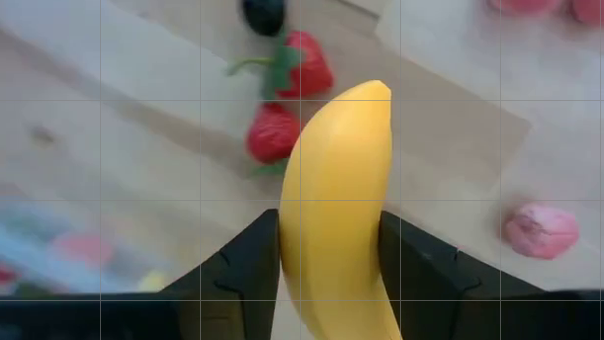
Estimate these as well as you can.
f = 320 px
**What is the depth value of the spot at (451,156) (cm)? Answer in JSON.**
{"answer_cm": 17.4}

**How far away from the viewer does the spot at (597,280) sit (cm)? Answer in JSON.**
{"answer_cm": 17.4}

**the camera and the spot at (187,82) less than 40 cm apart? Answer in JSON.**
{"answer": true}

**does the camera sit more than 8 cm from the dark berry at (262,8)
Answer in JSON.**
{"answer": true}

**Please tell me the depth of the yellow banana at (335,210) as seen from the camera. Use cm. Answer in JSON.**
{"answer_cm": 9.6}

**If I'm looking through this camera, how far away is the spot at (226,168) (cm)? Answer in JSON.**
{"answer_cm": 18.9}

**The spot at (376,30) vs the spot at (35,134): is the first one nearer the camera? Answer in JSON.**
{"answer": true}

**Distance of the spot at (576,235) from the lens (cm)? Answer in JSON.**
{"answer_cm": 15.8}

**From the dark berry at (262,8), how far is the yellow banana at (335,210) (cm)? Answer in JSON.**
{"answer_cm": 11.1}

